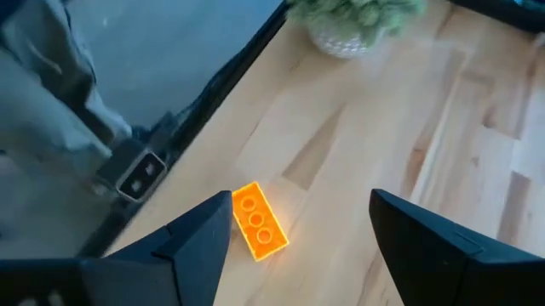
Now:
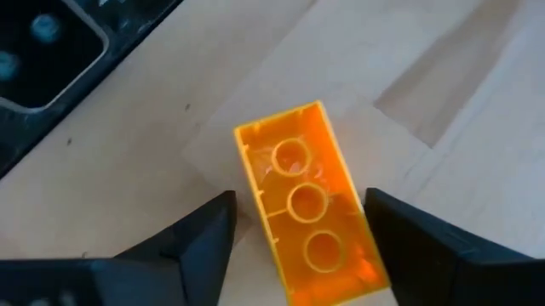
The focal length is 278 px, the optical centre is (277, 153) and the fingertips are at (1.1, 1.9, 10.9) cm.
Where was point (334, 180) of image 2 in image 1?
[264, 211]
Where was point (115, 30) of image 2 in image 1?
[164, 159]
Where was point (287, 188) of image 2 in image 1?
[248, 215]
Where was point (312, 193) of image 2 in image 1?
[257, 216]
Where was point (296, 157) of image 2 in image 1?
[250, 203]
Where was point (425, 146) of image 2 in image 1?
[304, 190]
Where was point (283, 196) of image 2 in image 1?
[247, 218]
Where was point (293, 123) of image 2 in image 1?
[248, 191]
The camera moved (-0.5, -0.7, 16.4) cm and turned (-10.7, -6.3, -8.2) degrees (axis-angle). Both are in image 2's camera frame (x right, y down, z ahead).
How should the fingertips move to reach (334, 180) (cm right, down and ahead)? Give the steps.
In image 1: (264, 211)
Lens distortion: too large to triangulate
Estimated depth ≈ 9.0 cm
Right of the camera = (x - centre x) × depth / focal length = (334 - 277) × 9.0 / 278 = 1.8 cm
Down from the camera = (y - centre y) × depth / focal length = (180 - 153) × 9.0 / 278 = 0.9 cm
Offset = (right, down, depth) - fingertips = (1.8, 0.9, 9.0) - (1.1, 1.9, 10.9) = (0.7, -1.0, -1.9) cm
Between the fingers? maybe
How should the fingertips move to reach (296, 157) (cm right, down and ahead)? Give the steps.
In image 1: (250, 203)
Lens distortion: small, but the parallax is too slight for a reliable depth
Estimated depth ≈ 9.4 cm
Right of the camera = (x - centre x) × depth / focal length = (296 - 277) × 9.4 / 278 = 0.6 cm
Down from the camera = (y - centre y) × depth / focal length = (157 - 153) × 9.4 / 278 = 0.1 cm
Offset = (right, down, depth) - fingertips = (0.6, 0.1, 9.4) - (1.1, 1.9, 10.9) = (-0.5, -1.8, -1.5) cm
Between the fingers? no
